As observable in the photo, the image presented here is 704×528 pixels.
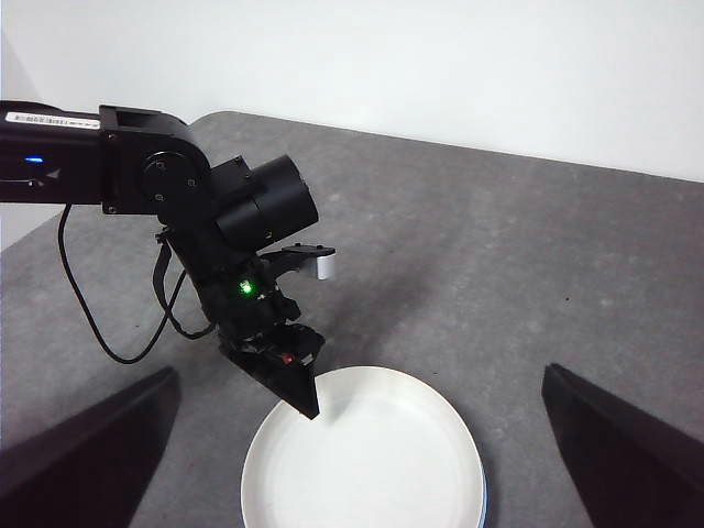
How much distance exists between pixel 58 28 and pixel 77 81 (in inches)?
5.21

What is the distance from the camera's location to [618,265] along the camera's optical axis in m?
0.603

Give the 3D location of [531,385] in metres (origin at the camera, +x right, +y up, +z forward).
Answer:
(0.171, -0.124, 0.498)

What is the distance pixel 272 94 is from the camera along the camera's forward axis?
38.16 inches

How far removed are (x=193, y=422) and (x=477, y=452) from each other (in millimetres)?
283

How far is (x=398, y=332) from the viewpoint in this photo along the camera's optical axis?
0.566m

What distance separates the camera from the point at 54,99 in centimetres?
130.1

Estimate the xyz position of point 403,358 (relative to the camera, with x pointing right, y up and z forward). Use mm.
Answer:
(46, -105, 541)

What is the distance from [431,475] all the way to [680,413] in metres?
0.239

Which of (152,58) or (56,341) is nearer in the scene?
(56,341)

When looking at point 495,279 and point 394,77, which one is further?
point 394,77

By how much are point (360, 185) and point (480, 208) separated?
0.196 meters

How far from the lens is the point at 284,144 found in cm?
91.9

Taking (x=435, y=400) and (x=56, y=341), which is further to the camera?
(x=56, y=341)

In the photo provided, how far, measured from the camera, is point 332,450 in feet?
1.514

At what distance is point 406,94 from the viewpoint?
83.9 centimetres

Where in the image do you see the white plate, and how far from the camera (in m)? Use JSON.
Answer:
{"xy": [363, 462], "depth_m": 0.452}

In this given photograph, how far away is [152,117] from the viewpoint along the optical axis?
1.033 ft
